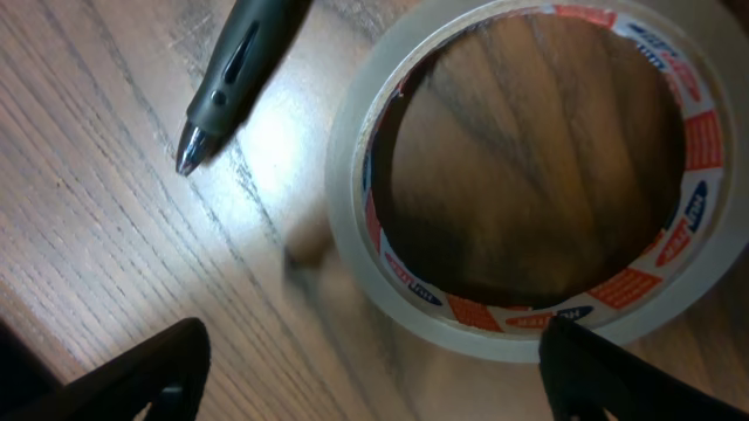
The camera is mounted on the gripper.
Gripper pointing at the black pen with under 40 mm of offset from its axis? Return a boolean.
False
How much approach distance remains between the fingertips and the black pen? [millimetres] Just the number.
24
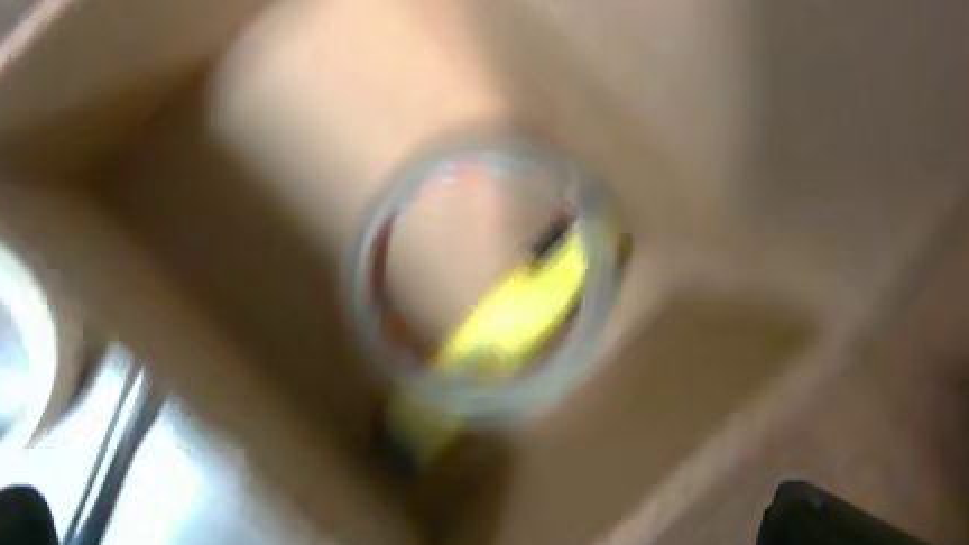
Gripper pointing at the box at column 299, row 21 with under 40 mm of offset from its axis? Return a boolean.
False
How much approach distance remains between the fingertips and the box? [millimetres] Just the number.
200
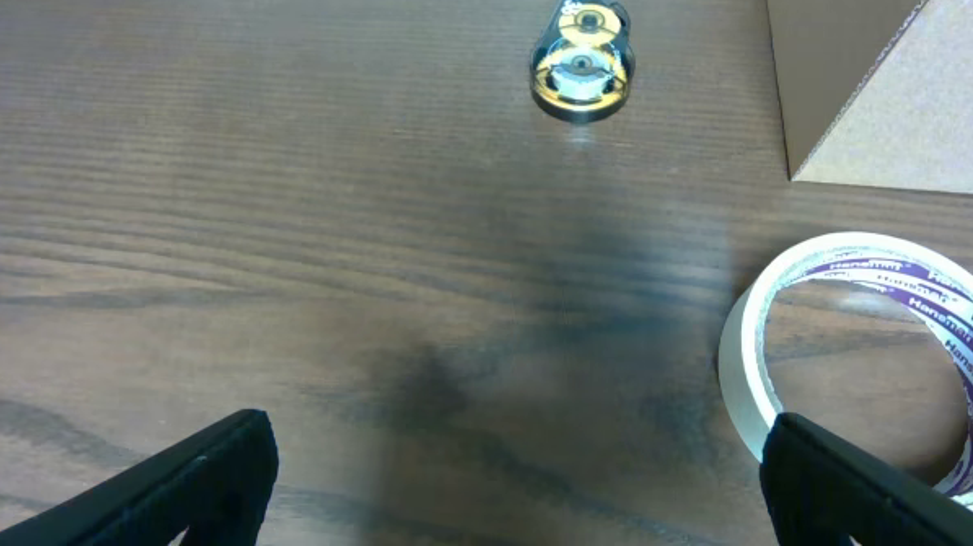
How much approach distance remains between the fingertips and the box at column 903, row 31? [millimetres] Just the number.
92
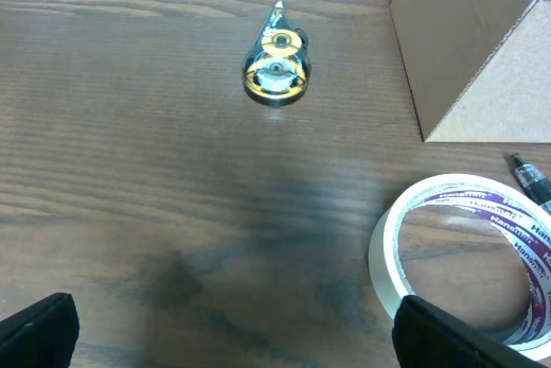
How much approach distance remains between the fingertips and the black pen? [millimetres] Just the number.
103
